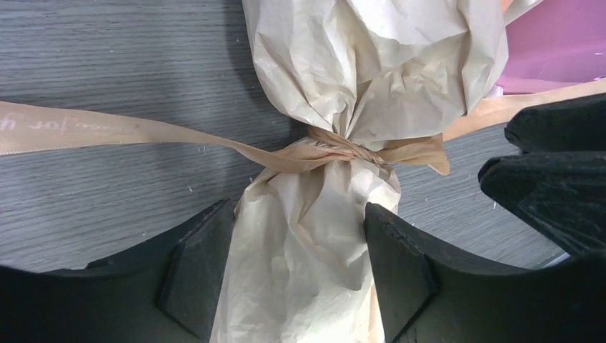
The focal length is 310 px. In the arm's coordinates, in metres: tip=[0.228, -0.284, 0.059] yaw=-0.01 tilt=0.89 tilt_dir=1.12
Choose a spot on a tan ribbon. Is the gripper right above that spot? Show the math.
Tan ribbon: pixel (38, 128)
Going straight down, the gripper lands at: (296, 210)
Offset right in the image ≈ -0.104 m
Offset up in the image ≈ 0.038 m
Image right, in the arm's axes = (cos(yaw), sin(yaw)) = (cos(-0.01), sin(-0.01)) = (1.000, -0.010)
Image up, in the arm's axes = (-sin(yaw), cos(yaw)) = (0.010, 1.000)
Move = offset right × image right + offset up × image up = -0.104 × (1.000, -0.010) + 0.038 × (0.010, 1.000) = (-0.104, 0.039) m
New position = tip + move = (0.228, -0.284) + (-0.104, 0.039) = (0.124, -0.245) m
Distance to move = √((-0.104)² + 0.039²) = 0.111 m
Lined up (within 0.02 m)? 0.111 ≥ 0.02, so no
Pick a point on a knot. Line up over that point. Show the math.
Knot: pixel (326, 137)
Going straight down, the gripper lands at: (296, 210)
Offset right in the image ≈ 0.020 m
Offset up in the image ≈ 0.035 m
Image right, in the arm's axes = (cos(yaw), sin(yaw)) = (cos(-0.01), sin(-0.01)) = (1.000, -0.010)
Image up, in the arm's axes = (-sin(yaw), cos(yaw)) = (0.010, 1.000)
Move = offset right × image right + offset up × image up = 0.020 × (1.000, -0.010) + 0.035 × (0.010, 1.000) = (0.020, 0.035) m
New position = tip + move = (0.228, -0.284) + (0.020, 0.035) = (0.248, -0.249) m
Distance to move = √(0.020² + 0.035²) = 0.040 m
Lined up before moving (within 0.02 m)? 0.040 ≥ 0.02, so no
